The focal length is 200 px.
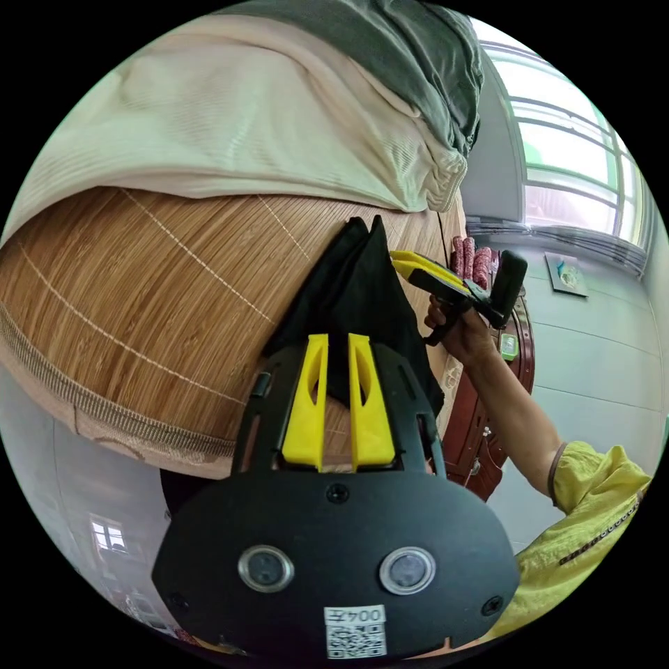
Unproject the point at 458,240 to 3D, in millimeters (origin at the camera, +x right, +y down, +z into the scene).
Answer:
(567, -468, 744)

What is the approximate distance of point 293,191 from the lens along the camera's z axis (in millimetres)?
150

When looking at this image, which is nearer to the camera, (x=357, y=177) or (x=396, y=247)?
(x=357, y=177)

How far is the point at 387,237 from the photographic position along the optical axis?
31.3 cm

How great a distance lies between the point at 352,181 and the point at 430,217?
45.7 centimetres

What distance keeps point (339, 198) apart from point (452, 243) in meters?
0.873

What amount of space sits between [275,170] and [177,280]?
11.8 cm

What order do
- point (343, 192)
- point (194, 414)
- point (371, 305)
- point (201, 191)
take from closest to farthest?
point (201, 191), point (194, 414), point (343, 192), point (371, 305)

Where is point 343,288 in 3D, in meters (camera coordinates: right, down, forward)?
(0.007, -0.061, 0.220)

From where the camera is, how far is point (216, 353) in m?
0.134

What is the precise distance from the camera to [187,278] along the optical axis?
0.351ft

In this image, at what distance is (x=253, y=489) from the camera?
0.151 feet

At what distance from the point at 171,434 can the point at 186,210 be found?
16.3cm

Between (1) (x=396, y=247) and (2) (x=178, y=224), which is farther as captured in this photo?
(1) (x=396, y=247)

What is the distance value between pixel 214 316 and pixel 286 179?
0.133 meters

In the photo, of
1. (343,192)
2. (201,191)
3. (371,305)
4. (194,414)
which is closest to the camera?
(201,191)

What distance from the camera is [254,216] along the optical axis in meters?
0.136

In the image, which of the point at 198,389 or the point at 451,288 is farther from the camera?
the point at 451,288

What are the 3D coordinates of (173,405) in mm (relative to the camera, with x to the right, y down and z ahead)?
(-118, 47, 108)

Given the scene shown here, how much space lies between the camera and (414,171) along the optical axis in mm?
309

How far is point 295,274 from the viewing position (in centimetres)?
18.3

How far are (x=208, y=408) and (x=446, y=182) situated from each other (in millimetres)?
681

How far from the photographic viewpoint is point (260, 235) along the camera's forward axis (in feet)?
0.478
